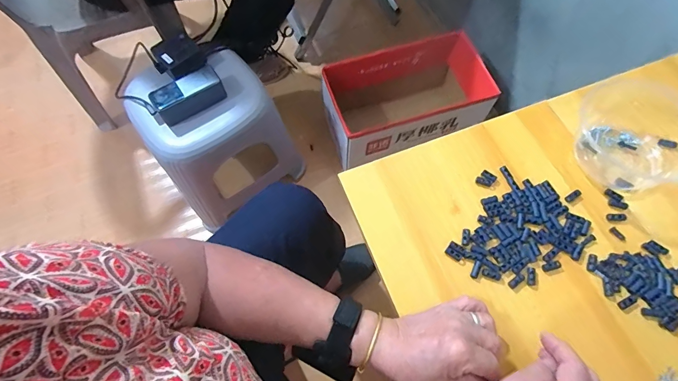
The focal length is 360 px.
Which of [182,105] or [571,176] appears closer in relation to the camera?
[571,176]

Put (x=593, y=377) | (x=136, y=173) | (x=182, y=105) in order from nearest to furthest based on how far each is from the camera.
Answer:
(x=593, y=377) → (x=182, y=105) → (x=136, y=173)

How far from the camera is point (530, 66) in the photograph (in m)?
0.83

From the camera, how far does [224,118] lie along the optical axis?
2.290ft

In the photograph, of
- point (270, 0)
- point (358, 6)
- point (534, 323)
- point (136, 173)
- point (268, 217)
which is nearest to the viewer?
point (534, 323)

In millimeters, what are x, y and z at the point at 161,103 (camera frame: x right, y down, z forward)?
(-316, -156, 648)

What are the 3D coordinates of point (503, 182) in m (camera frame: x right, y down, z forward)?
(0.190, -0.009, 0.421)

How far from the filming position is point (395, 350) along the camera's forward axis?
1.028 feet

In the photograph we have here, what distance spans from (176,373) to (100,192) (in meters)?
0.99

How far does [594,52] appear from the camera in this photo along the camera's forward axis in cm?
69.7

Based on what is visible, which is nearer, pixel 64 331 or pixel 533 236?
pixel 64 331

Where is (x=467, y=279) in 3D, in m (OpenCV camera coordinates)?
(0.135, 0.094, 0.383)

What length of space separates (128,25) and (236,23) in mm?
236

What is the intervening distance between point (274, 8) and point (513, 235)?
0.76 m

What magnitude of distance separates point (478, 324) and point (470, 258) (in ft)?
0.25

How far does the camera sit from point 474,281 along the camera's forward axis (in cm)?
38.2

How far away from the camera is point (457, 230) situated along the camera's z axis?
0.40m

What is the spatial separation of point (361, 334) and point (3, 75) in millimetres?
1266

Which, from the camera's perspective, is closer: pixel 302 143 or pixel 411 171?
pixel 411 171

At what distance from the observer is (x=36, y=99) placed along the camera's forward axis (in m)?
1.01

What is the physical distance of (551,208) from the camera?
1.331ft

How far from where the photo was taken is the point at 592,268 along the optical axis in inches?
14.96

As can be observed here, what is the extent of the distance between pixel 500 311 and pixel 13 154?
1.24m
